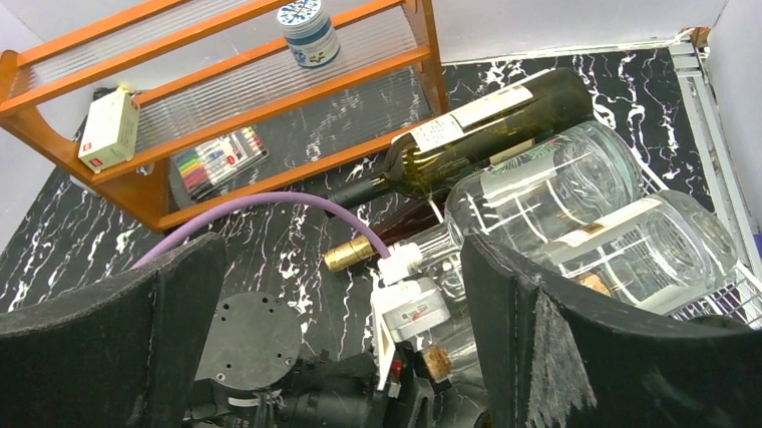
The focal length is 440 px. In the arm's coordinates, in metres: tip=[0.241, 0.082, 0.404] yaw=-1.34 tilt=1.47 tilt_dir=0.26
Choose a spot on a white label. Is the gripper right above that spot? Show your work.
White label: at (627, 212)
Going straight down, the gripper lands at: (456, 404)
Error right in the image ≈ 0.166 m
Error up in the image ≈ 0.107 m
Image right, in the arm's axes = (cos(yaw), sin(yaw)) = (cos(-1.34), sin(-1.34)) = (0.229, -0.973)
Image up, in the arm's axes = (-sin(yaw), cos(yaw)) = (0.973, 0.229)
Move = error right × image right + error up × image up = 0.166 × (0.229, -0.973) + 0.107 × (0.973, 0.229) = (0.142, -0.137) m
New position = tip + move = (0.241, 0.082) + (0.142, -0.137) = (0.383, -0.055) m
Length of the move = √(0.142² + (-0.137)²) = 0.197 m
Lined up (within 0.02 m)? 0.197 ≥ 0.02, so no
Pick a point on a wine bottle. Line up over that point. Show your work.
Wine bottle: at (532, 109)
Going straight down, the gripper lands at: (456, 404)
Error right in the image ≈ 0.121 m
Error up in the image ≈ 0.234 m
Image right, in the arm's axes = (cos(yaw), sin(yaw)) = (cos(-1.34), sin(-1.34)) = (0.229, -0.973)
Image up, in the arm's axes = (-sin(yaw), cos(yaw)) = (0.973, 0.229)
Move = error right × image right + error up × image up = 0.121 × (0.229, -0.973) + 0.234 × (0.973, 0.229) = (0.255, -0.064) m
New position = tip + move = (0.241, 0.082) + (0.255, -0.064) = (0.496, 0.018) m
Length of the move = √(0.255² + (-0.064)²) = 0.263 m
Lined up before moving (within 0.02 m)? 0.263 ≥ 0.02, so no
